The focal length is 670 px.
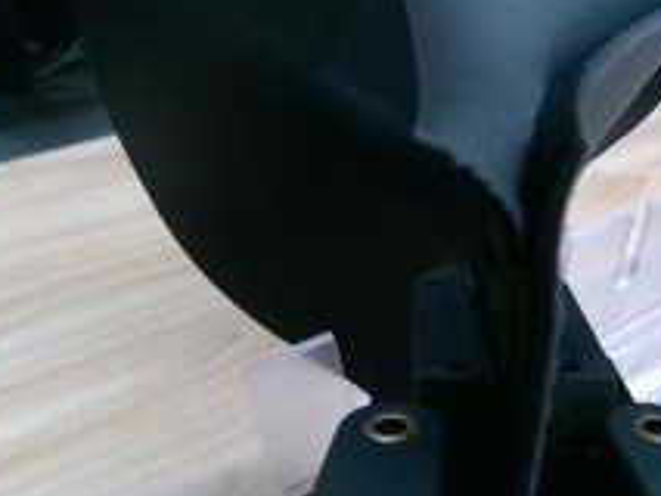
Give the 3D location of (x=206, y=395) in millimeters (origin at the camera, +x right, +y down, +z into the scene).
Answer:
(-47, 57, 263)

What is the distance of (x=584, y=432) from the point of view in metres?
0.074

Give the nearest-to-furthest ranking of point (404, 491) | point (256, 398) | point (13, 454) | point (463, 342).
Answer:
point (404, 491), point (463, 342), point (256, 398), point (13, 454)

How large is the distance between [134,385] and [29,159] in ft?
0.586

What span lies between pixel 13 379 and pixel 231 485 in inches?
4.00

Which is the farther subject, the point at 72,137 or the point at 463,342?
the point at 72,137

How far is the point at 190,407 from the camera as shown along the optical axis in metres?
0.259

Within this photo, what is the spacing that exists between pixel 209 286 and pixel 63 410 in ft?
0.256

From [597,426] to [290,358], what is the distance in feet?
0.404

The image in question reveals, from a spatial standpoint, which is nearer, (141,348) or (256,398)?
(256,398)

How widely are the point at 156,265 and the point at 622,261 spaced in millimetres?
204

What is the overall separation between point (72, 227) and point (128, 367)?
9.8cm

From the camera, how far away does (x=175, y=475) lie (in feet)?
0.780

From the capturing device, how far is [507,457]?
73 mm

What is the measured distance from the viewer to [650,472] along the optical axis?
0.199ft

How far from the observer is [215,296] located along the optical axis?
30.3 centimetres

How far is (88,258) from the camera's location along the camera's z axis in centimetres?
32.5

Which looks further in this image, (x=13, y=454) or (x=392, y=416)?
(x=13, y=454)

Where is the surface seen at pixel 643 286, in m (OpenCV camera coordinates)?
(0.131, 0.016, 0.266)

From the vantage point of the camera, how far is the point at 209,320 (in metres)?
0.292

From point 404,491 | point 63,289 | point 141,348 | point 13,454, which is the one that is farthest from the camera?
point 63,289

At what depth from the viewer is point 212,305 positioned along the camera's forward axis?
0.299 meters

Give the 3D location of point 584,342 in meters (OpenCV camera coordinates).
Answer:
(0.033, 0.012, 0.082)
